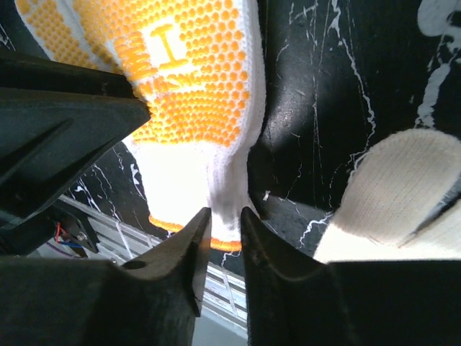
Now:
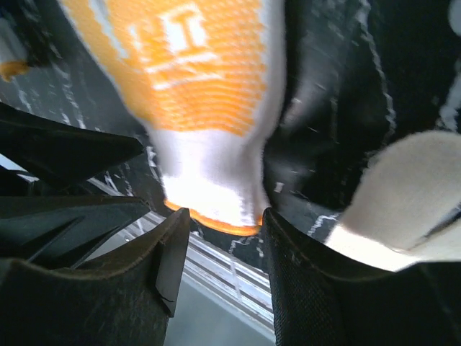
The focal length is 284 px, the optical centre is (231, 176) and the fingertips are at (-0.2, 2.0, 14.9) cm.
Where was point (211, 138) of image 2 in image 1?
[197, 149]
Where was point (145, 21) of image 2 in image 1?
[124, 35]
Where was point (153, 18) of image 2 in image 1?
[132, 32]
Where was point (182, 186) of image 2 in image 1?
[168, 201]
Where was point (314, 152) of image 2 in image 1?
[298, 157]
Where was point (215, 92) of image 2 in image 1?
[198, 103]
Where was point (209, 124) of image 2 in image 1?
[193, 135]
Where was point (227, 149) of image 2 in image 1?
[214, 160]
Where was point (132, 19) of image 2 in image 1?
[110, 33]
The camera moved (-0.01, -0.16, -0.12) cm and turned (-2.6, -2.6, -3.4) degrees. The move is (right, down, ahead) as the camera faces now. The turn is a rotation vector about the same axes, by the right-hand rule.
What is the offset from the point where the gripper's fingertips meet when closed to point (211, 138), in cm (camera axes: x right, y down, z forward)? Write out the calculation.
In image 1: (197, 149)
Lens distortion: small
Without the rotation = (197, 149) rotated by (2.6, 2.6, 3.4) degrees = (212, 134)
Disparity in y = 134 - 138 = -4 px, too small to triangulate
Estimated depth ≈ 14.5 cm
Right of the camera = (x - centre x) · depth / focal length = (211 - 231) · 14.5 / 284 = -1.0 cm
Down from the camera = (y - centre y) · depth / focal length = (138 - 176) · 14.5 / 284 = -1.9 cm
From the fingertips = (right, down, depth) - fingertips = (-1.0, -1.9, 14.5) - (-0.2, 2.0, 14.9) = (-0.8, -3.9, -0.4) cm
Would closing now pinch that exact spot? no
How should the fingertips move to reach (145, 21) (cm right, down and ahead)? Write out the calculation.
In image 1: (124, 35)
Lens distortion: small
Without the rotation = (124, 35) rotated by (2.6, 2.6, 3.4) degrees = (145, 15)
Disparity in y = 15 - 21 = -6 px, too small to triangulate
Estimated depth ≈ 13.5 cm
Right of the camera = (x - centre x) · depth / focal length = (145 - 231) · 13.5 / 284 = -4.1 cm
Down from the camera = (y - centre y) · depth / focal length = (21 - 176) · 13.5 / 284 = -7.4 cm
From the fingertips = (right, down, depth) - fingertips = (-4.1, -7.4, 13.5) - (-0.2, 2.0, 14.9) = (-3.9, -9.4, -1.4) cm
Would closing now pinch that exact spot? no
